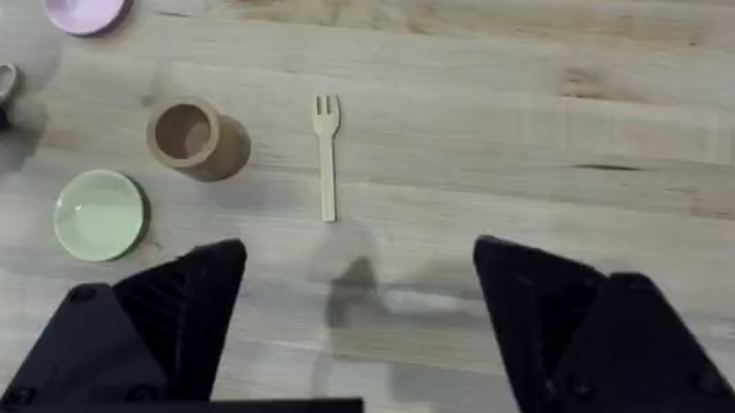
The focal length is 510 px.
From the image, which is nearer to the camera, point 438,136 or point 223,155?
point 223,155

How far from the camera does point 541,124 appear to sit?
43.5cm

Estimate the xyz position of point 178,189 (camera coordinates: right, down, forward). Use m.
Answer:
(-0.166, -0.015, 0.440)

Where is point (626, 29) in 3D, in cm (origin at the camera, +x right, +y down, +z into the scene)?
(22.2, -15.2, 44.3)

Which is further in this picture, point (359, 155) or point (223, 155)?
point (359, 155)

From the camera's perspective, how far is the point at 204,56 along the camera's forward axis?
45.5cm

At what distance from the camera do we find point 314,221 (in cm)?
43.2

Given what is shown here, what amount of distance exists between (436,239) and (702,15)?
0.298 metres

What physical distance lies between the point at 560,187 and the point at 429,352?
0.575 feet

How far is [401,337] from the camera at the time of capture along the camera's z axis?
416 millimetres

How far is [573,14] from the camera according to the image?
44.7cm

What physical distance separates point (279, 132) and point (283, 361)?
19.5 cm

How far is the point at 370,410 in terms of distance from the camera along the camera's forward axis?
40.9cm

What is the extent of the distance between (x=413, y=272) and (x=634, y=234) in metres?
0.183

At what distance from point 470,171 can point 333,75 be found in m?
0.146

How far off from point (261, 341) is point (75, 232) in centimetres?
18.8

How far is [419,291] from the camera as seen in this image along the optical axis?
0.420 metres

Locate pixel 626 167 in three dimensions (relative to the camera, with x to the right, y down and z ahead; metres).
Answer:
(0.215, -0.033, 0.428)

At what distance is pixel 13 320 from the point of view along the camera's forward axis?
430 mm

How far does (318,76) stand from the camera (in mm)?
448

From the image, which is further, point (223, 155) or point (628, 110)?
point (628, 110)
